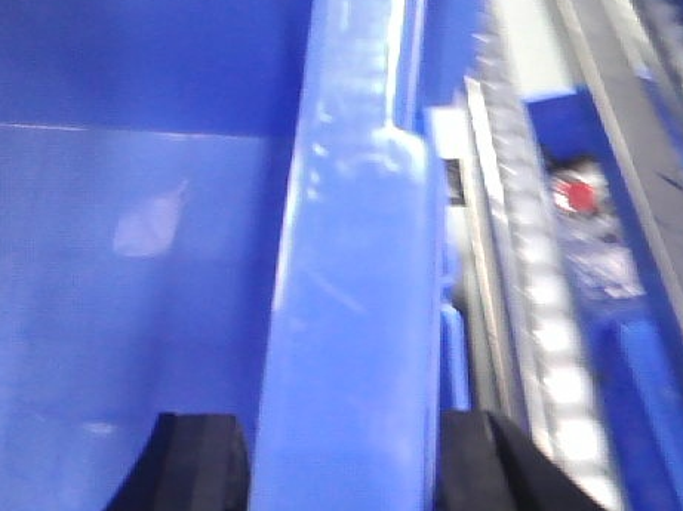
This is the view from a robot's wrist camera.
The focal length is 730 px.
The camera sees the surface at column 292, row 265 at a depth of 11 cm.
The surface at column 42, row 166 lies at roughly 30 cm from the camera.
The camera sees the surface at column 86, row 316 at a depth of 28 cm.
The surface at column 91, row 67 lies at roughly 28 cm from the camera.
